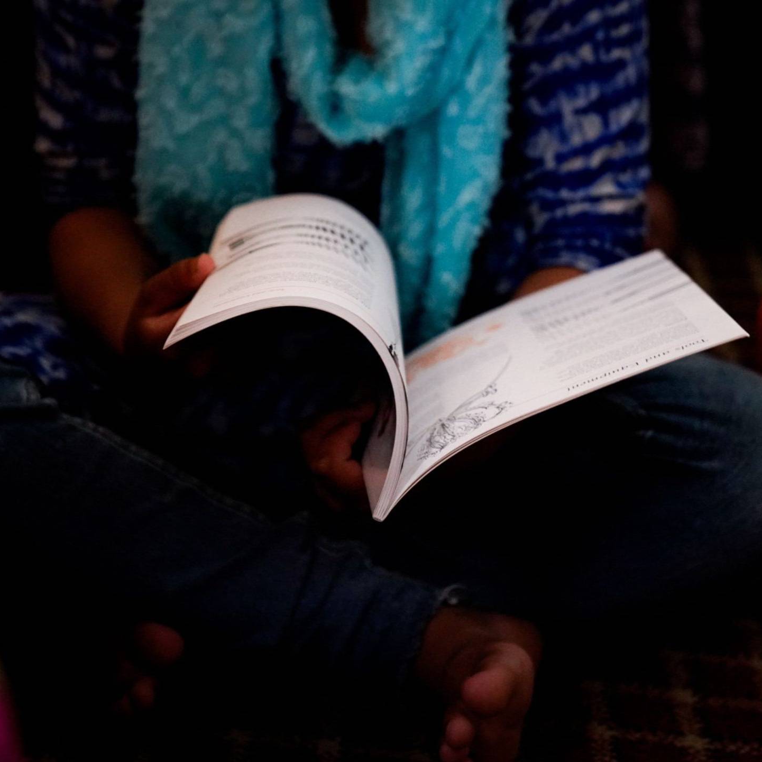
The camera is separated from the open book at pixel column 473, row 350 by 94 centimetres.
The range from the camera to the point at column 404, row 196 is 109 centimetres.
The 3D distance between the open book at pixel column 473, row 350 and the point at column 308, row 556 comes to 19 centimetres.
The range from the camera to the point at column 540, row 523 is 104 centimetres.
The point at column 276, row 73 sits 108 centimetres from the camera.
